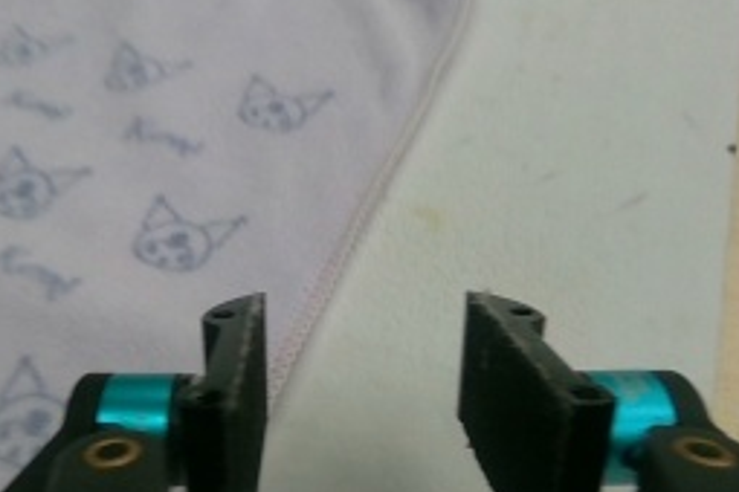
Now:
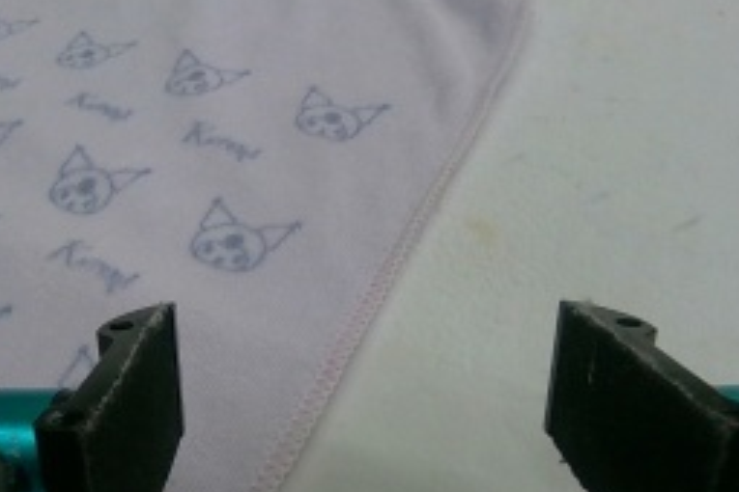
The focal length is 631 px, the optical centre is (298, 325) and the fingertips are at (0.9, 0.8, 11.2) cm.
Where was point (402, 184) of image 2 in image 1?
[348, 173]
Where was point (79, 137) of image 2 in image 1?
[16, 138]
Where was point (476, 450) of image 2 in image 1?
[427, 442]
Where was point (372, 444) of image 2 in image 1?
[323, 442]
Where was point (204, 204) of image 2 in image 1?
[147, 202]
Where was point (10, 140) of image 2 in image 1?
out of view
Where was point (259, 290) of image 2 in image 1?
[204, 289]
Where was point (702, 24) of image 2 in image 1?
out of view
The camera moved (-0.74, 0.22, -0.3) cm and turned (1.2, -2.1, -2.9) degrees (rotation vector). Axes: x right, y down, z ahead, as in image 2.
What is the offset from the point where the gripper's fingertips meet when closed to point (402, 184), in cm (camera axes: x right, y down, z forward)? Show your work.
In image 1: (348, 173)
Lens distortion: small
With the camera's turn undone = (348, 173) rotated by (-1.2, 2.1, 2.9) degrees = (378, 190)
Disparity in x = 378 - 402 = -24 px
Pixels from centre = 378 - 298 = 80 px
Depth = (focal length · move right - pixels from centre · move ahead) / disparity = (631 · (-0.74) - 80 · (-0.3)) / (-24) = (-466.94 - (-24)) / (-24) = -442.94 / (-24) = 18.5 cm
Right of the camera = (x - centre x) · depth / focal length = (402 - 298) · 18.5 / 631 = 3.0 cm
Down from the camera = (y - centre y) · depth / focal length = (184 - 325) · 18.5 / 631 = -4.1 cm
Offset = (right, down, depth) - fingertips = (3.0, -4.1, 18.5) - (0.9, 0.8, 11.2) = (2.1, -4.9, 7.3) cm
Is that point where the fingertips would close? no
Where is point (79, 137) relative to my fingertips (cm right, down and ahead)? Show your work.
In image 1: (16, 138)
Lens distortion: small
With the camera's turn undone = (16, 138) rotated by (-1.2, 2.1, 2.9) degrees = (54, 142)
Disparity in x = 54 - 79 = -25 px
Pixels from centre = 54 - 298 = -244 px
Depth = (focal length · move right - pixels from centre · move ahead) / disparity = (631 · (-0.74) - (-244) · (-0.3)) / (-25) = (-466.94 - 73.2) / (-25) = -540.14 / (-25) = 21.6 cm
Right of the camera = (x - centre x) · depth / focal length = (79 - 298) · 21.6 / 631 = -7.5 cm
Down from the camera = (y - centre y) · depth / focal length = (137 - 325) · 21.6 / 631 = -6.4 cm
Offset = (right, down, depth) - fingertips = (-7.5, -6.4, 21.6) - (0.9, 0.8, 11.2) = (-8.4, -7.2, 10.4) cm
Is that point where the fingertips would close? no
